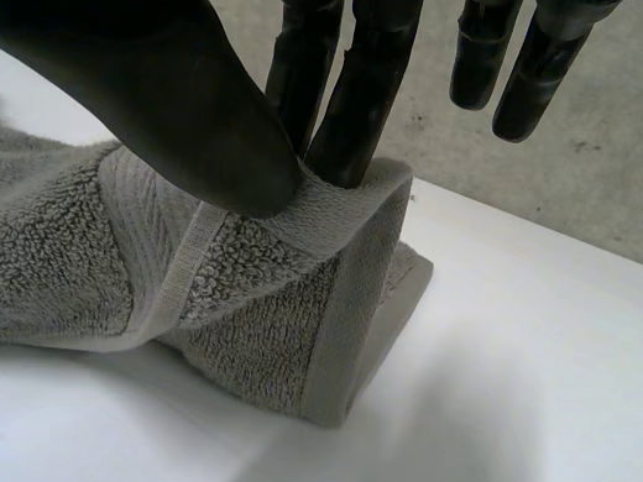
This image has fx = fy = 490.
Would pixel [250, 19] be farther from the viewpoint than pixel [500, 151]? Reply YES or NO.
YES

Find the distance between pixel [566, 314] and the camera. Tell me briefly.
The scene depth at pixel [566, 314] is 0.420 m.

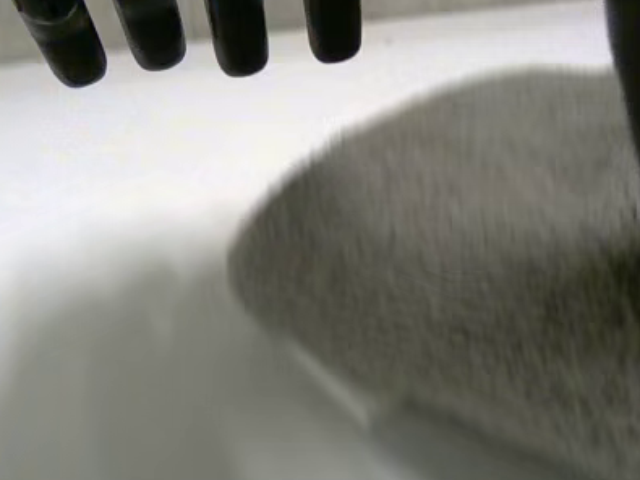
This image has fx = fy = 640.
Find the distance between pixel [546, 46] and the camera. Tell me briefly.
The scene depth at pixel [546, 46] is 0.614 m.

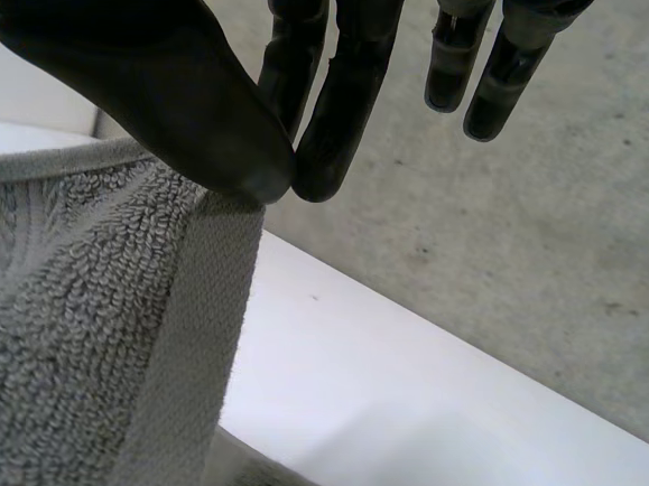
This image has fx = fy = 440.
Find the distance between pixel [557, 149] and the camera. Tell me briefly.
The scene depth at pixel [557, 149] is 0.474 m.

